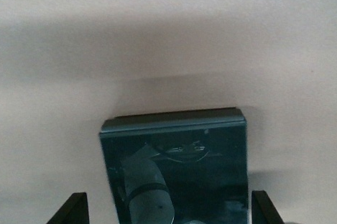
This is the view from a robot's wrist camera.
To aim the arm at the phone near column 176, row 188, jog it 0.2 inches to the right and 0.5 inches up.
